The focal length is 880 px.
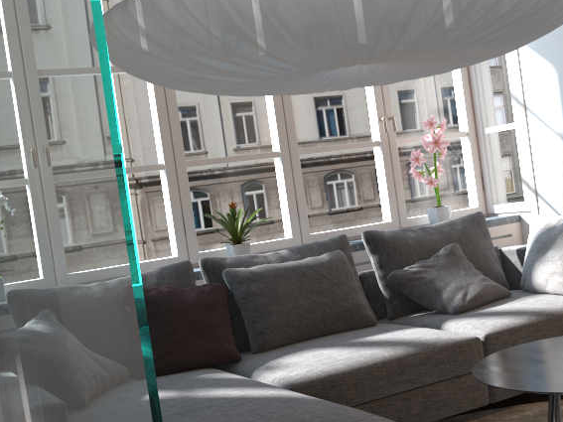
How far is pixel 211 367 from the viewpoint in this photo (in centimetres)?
391

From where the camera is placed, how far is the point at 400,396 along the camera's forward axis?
3576mm

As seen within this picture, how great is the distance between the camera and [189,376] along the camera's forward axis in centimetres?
367

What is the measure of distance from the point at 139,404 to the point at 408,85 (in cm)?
5419

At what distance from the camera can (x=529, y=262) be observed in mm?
4537

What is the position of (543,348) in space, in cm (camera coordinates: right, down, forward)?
(92, 48, 300)

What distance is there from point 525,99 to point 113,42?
3.51 meters

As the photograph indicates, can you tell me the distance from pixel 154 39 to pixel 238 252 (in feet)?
8.54

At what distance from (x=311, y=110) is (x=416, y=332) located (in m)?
51.0

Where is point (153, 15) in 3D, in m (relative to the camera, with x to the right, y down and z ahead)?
(-0.30, -0.46, 2.11)

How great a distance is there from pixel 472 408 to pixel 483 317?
0.50m

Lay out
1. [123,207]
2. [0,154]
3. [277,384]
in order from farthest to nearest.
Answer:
[277,384], [0,154], [123,207]

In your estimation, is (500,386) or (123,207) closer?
(123,207)

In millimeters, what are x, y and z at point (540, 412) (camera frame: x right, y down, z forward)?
(1157, 903, 3830)

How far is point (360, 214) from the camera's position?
53840mm

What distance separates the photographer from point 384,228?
5.36 m

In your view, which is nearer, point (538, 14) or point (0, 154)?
point (0, 154)

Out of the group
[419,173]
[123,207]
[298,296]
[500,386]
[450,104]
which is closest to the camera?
[123,207]

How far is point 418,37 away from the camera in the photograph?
7.06ft

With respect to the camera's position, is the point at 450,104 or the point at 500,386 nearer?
the point at 500,386

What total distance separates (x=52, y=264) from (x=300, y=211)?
4.07 metres

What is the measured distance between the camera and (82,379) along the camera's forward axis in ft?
3.29

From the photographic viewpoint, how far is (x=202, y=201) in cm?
5497
